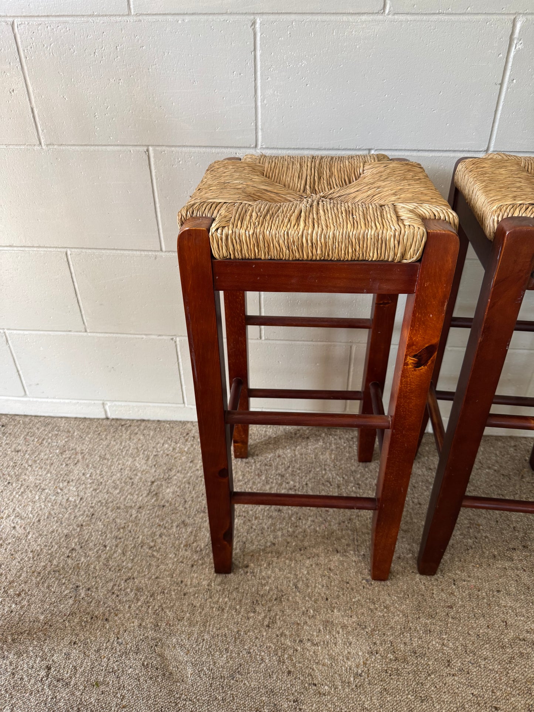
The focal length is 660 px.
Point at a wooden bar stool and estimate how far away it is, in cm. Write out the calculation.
Pixel: (320, 258)
Edges: (306, 506), (320, 158)
Span in the image = sqrt((320 - 306)**2 + (506 - 158)**2) = 348 px
Actual span ~ 51.2 cm
Depth = focal length * actual span / span in the image = 660 * 51.2 / 348 = 97.1 cm
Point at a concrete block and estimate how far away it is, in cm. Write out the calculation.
Pixel: (381, 82)
Edges: (262, 86), (501, 75)
Span in the image = sqrt((501 - 262)**2 + (86 - 75)**2) = 239 px
Actual span ~ 43.6 cm
Depth = focal length * actual span / span in the image = 660 * 43.6 / 239 = 120.4 cm
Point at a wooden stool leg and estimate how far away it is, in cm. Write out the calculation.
Pixel: (209, 384)
Edges: (198, 221), (226, 572)
Span in the image = sqrt((226 - 198)**2 + (572 - 221)**2) = 352 px
Actual span ~ 53.8 cm
Depth = focal length * actual span / span in the image = 660 * 53.8 / 352 = 100.9 cm
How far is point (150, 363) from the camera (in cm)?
158.5
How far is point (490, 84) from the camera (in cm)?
119.4
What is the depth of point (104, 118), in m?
1.275
